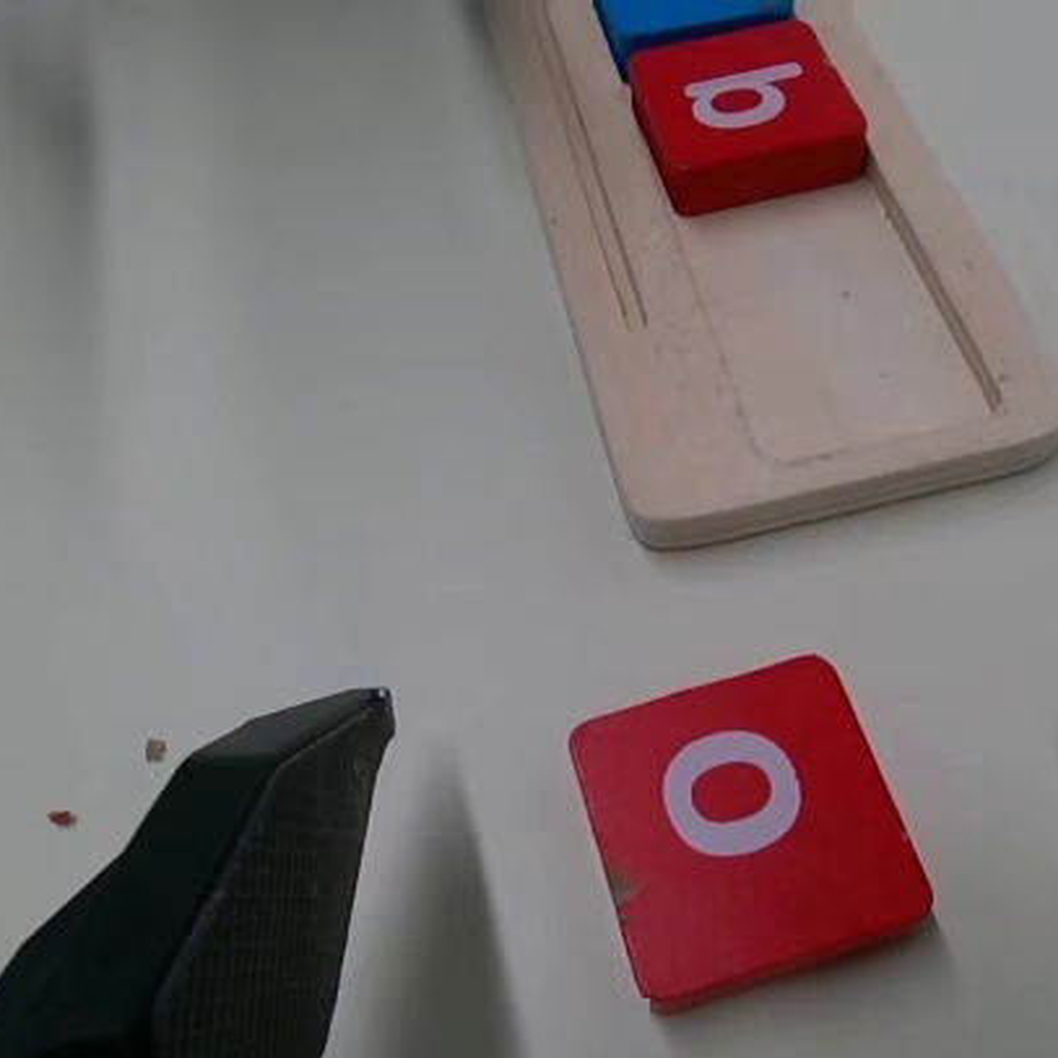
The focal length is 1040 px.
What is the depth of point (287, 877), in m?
0.07
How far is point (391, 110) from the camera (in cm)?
18.1
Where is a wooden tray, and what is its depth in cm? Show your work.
Location: (820, 352)
Endpoints: (562, 288), (945, 181)
Apparent span = √((945 − 562)² + (288 − 181)²) = 398 px
Real span ≈ 6.2 cm
Distance from the camera = focal length × real span ÷ apparent span = 1040 × 6.2 ÷ 398 = 16.2 cm
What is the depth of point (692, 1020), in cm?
11.0
